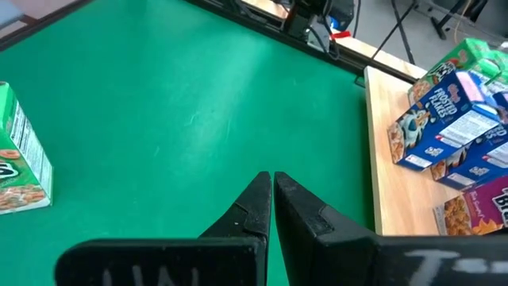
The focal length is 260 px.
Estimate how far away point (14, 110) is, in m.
0.18
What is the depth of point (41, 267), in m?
0.22
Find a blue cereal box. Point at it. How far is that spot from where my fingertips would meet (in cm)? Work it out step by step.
Where the fingertips would meet: pixel (276, 186), depth ≈ 10.9 cm
Blue cereal box: pixel (452, 115), depth ≈ 29.3 cm
Forward = object depth − fingertip depth = 29.3 − 10.9 = 18.4 cm
Right of the fingertips ≈ 22.1 cm
Down from the fingertips ≈ -4.9 cm
Distance = √(forward² + right² + down²) = √(18.4² + 22.1² + (-4.9)²) = 29.2 cm
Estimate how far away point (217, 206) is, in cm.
29.5
